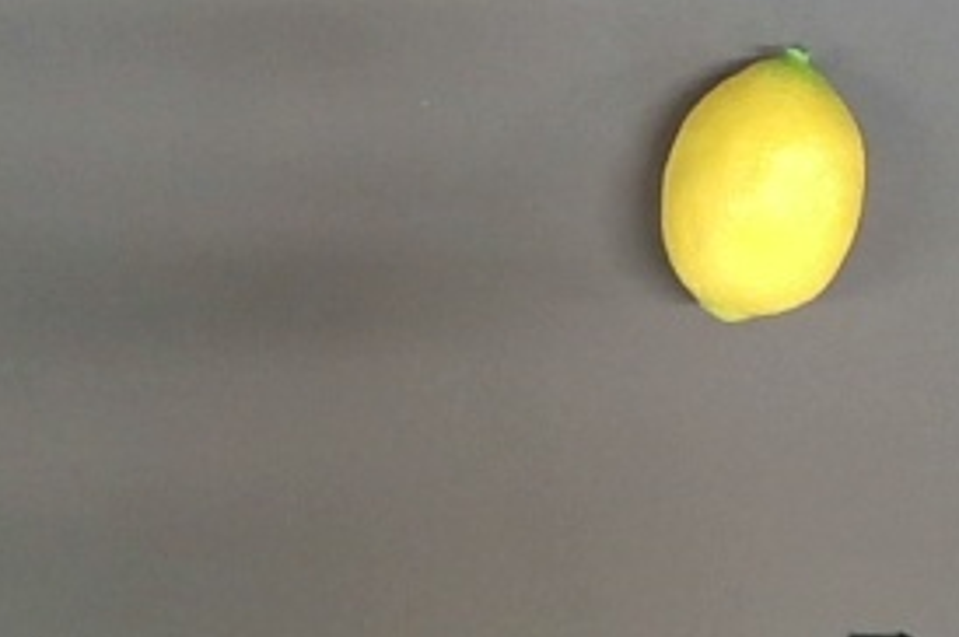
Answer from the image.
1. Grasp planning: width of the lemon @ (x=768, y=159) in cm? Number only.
7.0
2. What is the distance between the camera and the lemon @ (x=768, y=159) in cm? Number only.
43.0
